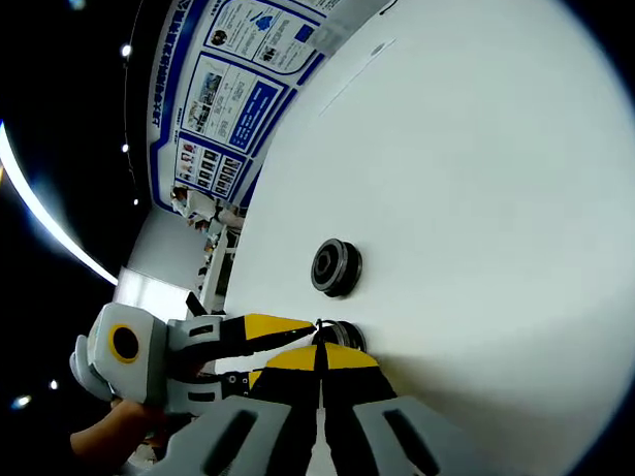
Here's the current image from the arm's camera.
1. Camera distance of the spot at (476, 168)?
9.6 cm
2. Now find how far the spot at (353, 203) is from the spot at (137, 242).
469.2 cm
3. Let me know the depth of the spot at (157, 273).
326.1 cm
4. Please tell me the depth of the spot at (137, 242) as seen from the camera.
323.3 cm
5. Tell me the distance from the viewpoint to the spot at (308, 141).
42.5 cm
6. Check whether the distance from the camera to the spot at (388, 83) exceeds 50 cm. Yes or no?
no
